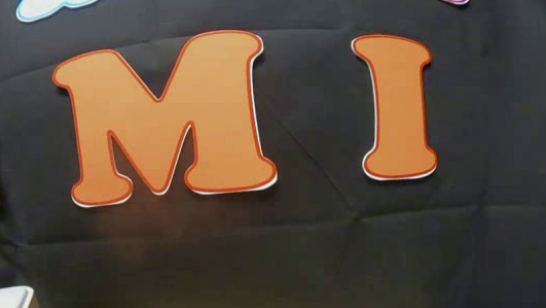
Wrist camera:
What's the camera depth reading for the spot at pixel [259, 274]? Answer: About 0.511 m.
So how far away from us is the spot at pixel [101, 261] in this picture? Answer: About 0.479 m.
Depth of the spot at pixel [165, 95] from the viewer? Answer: About 0.464 m.
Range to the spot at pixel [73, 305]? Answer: About 0.482 m.
